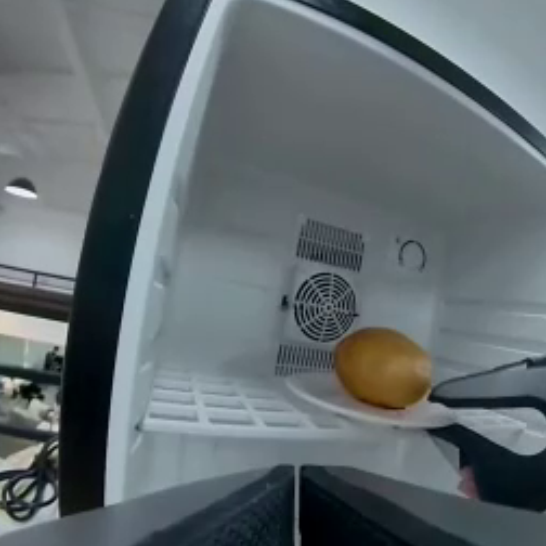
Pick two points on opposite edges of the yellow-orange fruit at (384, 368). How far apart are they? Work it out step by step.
Real size ≈ 8.1 cm
Edge pixels: (334, 368), (432, 368)
Size in pixels = 432 - 334 = 98 px
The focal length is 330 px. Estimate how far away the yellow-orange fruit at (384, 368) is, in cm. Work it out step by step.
Depth = focal length · real size / size in pixels = 330 · 8.1 / 98 = 27.3 cm
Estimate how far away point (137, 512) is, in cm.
7.3
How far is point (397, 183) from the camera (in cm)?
32.8
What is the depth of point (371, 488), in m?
0.091
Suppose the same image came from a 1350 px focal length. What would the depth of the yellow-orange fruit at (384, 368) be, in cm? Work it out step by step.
Depth = focal length · real size / size in pixels = 1350 · 8.1 / 98 = 111.6 cm
